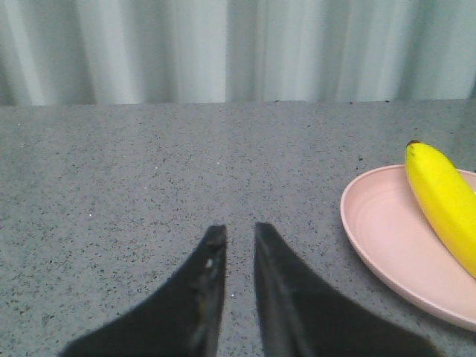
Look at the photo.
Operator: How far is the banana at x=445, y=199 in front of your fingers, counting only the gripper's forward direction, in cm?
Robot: 17.9 cm
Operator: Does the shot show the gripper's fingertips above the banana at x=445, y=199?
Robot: no
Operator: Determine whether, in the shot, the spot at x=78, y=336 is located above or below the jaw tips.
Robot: below
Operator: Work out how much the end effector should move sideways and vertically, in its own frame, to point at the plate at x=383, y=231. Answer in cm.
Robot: 13.3 cm to the right, 10.1 cm down
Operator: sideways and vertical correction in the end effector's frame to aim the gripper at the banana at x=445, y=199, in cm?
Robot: 17.6 cm to the right, 6.5 cm down
